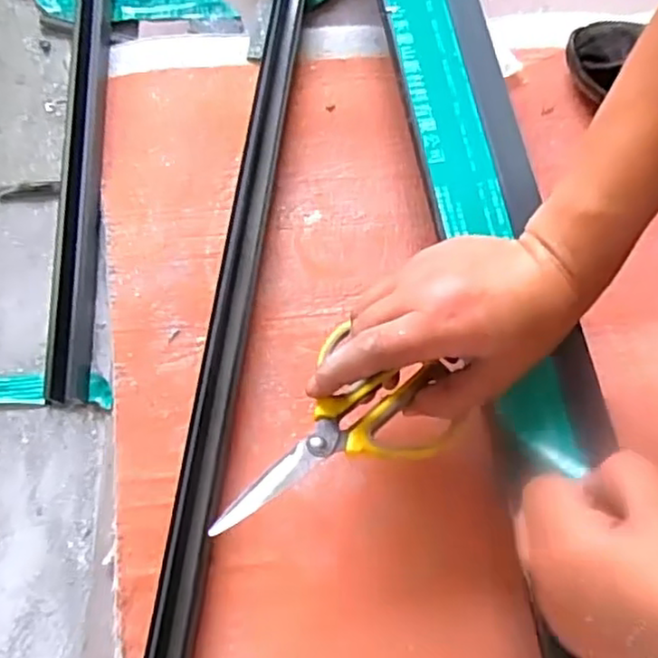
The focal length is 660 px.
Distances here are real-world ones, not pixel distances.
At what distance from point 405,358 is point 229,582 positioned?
0.177 m

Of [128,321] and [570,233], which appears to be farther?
[128,321]

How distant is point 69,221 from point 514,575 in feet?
1.242

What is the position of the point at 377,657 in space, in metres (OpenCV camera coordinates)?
(0.027, 0.186, 0.388)

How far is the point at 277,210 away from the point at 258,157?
0.156 ft

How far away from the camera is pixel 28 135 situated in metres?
0.496

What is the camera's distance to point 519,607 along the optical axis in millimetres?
398

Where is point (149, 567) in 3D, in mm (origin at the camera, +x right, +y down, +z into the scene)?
(-107, 141, 397)

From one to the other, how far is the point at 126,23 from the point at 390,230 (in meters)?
0.278

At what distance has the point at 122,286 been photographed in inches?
17.57

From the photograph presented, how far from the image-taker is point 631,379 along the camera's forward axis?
0.447 m

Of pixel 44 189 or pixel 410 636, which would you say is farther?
pixel 44 189

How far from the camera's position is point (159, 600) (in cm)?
39.4

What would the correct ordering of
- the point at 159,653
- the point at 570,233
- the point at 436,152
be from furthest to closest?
1. the point at 436,152
2. the point at 159,653
3. the point at 570,233

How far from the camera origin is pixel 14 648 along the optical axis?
39.2cm

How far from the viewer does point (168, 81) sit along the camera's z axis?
500 millimetres

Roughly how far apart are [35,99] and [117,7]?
0.102 meters

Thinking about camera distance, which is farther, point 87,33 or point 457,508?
point 87,33

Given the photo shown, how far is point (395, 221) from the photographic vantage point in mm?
477

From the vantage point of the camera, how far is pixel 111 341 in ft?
1.434

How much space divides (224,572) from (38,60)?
416 mm

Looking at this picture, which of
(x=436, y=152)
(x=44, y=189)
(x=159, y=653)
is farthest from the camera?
(x=44, y=189)

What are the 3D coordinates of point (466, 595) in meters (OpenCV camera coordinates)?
(0.080, 0.154, 0.398)
